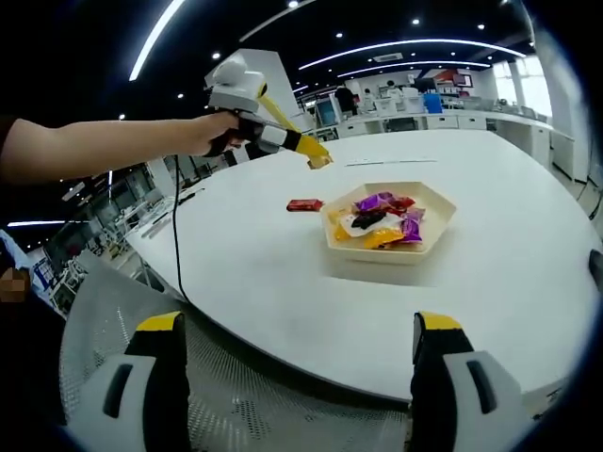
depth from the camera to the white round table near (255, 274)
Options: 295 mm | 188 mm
295 mm
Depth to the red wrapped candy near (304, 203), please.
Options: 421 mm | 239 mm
421 mm
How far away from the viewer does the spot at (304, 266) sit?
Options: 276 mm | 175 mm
276 mm
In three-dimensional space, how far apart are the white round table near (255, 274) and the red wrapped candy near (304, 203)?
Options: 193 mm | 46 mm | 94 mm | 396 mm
193 mm
